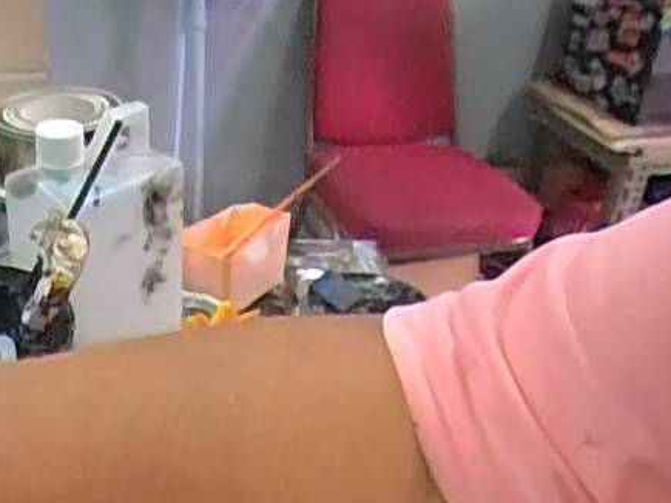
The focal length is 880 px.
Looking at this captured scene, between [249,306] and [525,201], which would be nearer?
[249,306]

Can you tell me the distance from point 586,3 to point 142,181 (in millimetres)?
2244

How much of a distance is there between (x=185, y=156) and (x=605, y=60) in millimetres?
1267

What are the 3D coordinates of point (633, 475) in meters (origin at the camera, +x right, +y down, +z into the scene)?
(0.076, 0.058, 0.246)

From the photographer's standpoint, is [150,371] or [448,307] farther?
[448,307]

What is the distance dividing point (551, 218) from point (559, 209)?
1.80 inches

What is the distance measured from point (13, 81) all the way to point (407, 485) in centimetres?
192.2

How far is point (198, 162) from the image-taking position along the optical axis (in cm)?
289.4

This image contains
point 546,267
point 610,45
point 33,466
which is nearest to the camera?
point 33,466

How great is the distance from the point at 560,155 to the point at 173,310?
154.8 cm

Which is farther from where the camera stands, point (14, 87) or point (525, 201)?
point (525, 201)

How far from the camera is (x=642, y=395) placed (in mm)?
247

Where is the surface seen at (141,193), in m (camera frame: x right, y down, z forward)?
(-0.112, -0.033, 0.496)

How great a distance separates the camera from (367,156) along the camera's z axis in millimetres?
2295

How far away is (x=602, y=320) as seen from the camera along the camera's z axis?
26.1 centimetres

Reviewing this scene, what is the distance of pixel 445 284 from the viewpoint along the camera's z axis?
6.570 ft

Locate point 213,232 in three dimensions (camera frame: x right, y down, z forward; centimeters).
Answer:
(-10.7, -1.7, 76.8)

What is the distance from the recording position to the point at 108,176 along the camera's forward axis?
1.590 ft

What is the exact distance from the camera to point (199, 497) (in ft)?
0.659

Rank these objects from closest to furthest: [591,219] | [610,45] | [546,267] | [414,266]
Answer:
1. [546,267]
2. [414,266]
3. [591,219]
4. [610,45]

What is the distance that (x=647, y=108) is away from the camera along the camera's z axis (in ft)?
7.216

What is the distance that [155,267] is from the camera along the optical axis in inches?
20.91

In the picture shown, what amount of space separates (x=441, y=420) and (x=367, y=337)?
0.036 metres
